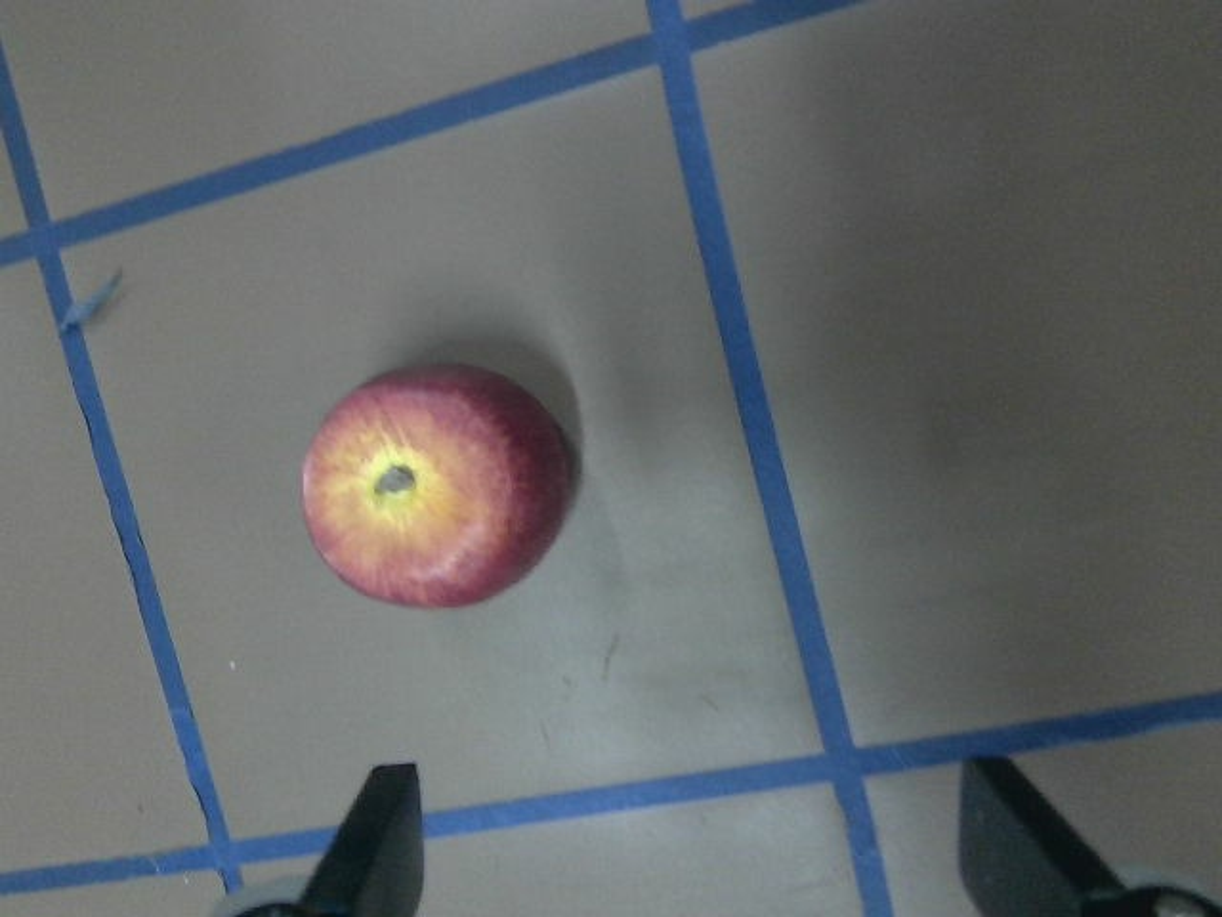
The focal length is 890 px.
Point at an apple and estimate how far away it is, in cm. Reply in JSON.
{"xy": [440, 469], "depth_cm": 25.7}
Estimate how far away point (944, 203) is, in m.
0.274
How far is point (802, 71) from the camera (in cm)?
27.4
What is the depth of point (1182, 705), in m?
0.290
